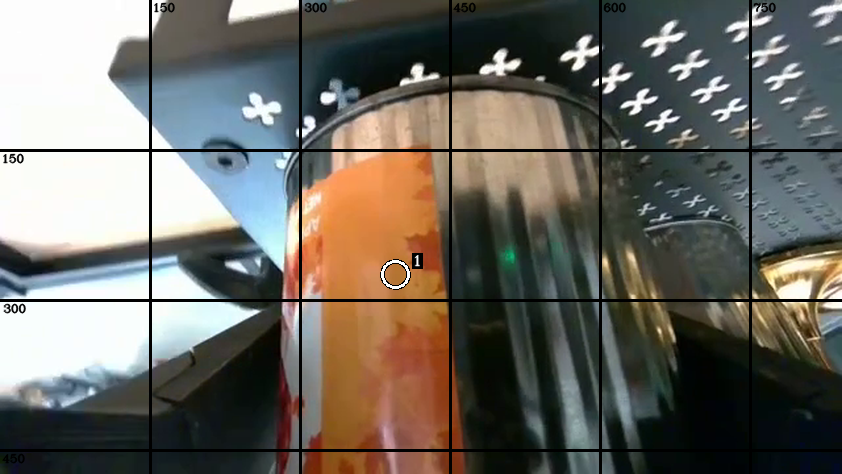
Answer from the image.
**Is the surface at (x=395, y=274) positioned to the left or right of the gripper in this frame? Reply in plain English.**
I'd say left.

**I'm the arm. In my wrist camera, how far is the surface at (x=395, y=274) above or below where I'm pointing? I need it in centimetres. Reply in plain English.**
I'd say 2.9 centimeters up.

